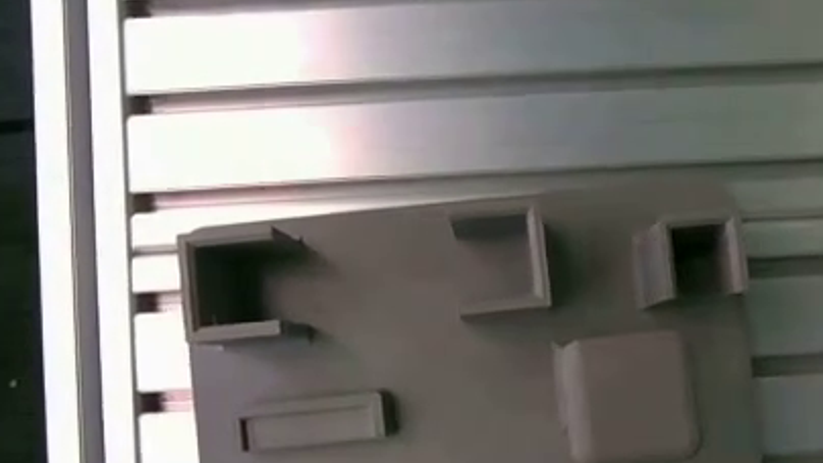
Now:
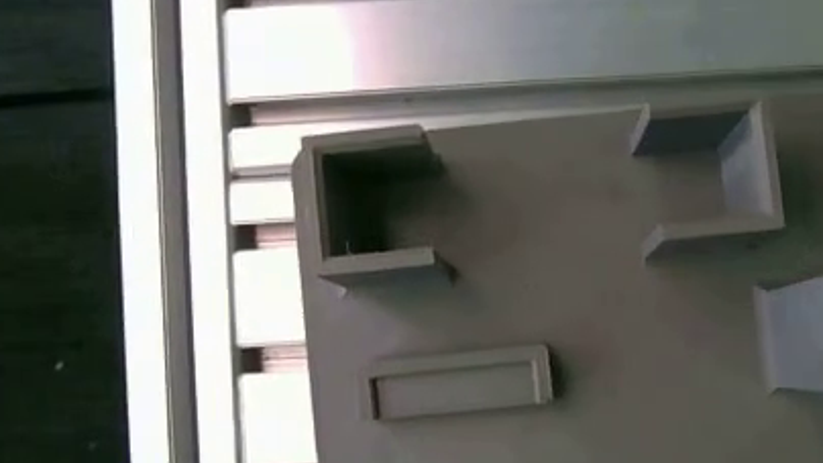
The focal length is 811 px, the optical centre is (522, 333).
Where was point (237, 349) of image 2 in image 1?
[138, 394]
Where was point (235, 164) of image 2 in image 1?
[136, 243]
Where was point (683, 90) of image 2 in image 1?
[498, 184]
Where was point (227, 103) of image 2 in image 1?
[130, 193]
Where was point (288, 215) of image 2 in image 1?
[177, 286]
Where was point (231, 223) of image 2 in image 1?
[133, 291]
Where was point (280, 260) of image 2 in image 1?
[172, 321]
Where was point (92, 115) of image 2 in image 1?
hidden
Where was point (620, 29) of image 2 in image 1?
[448, 135]
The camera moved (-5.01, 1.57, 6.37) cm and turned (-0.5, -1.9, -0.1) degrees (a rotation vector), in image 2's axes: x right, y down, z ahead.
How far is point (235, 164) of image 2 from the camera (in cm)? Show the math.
Match in image 1: (136, 243)
Lens distortion: small
Corrected for the turn = (136, 243) rotated by (0.5, 1.9, 0.1) degrees = (168, 237)
Shift in y = 237 - 164 = 73 px
Pixels from centre = 237 - 333 = -96 px
Depth = (focal length * move down - pixels from centre * move ahead) / shift = (811 * 1.57 - (-96) * 6.37) / 73 = (1273.27 - (-611.52)) / 73 = 1884.79 / 73 = 25.8 cm
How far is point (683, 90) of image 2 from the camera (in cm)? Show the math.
Match in image 1: (498, 184)
Lens distortion: small
Corrected for the turn = (498, 184) rotated by (0.5, 1.9, 0.1) degrees = (525, 177)
Shift in x = 525 - 683 = -158 px
Pixels from centre = 525 - 522 = 3 px
Depth = (focal length * move right - pixels from centre * move ahead) / shift = (811 * (-5.01) - 3 * 6.37) / (-158) = (-4063.11 - 19.11) / (-158) = -4082.22 / (-158) = 25.8 cm
